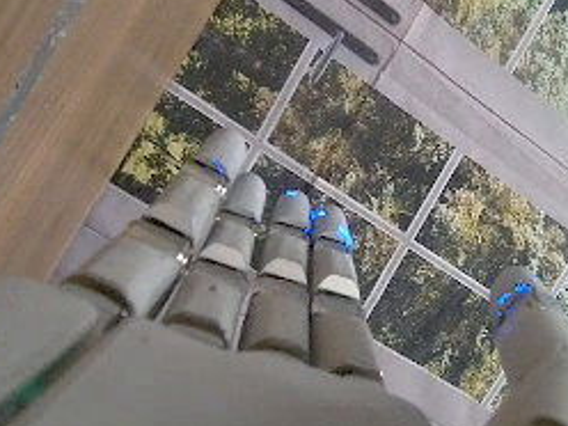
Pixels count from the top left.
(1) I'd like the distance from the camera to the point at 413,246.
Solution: 57.7 centimetres, roughly.
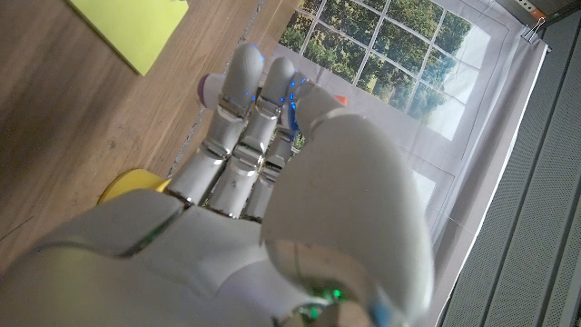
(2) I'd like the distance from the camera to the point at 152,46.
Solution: 17.3 centimetres, roughly.
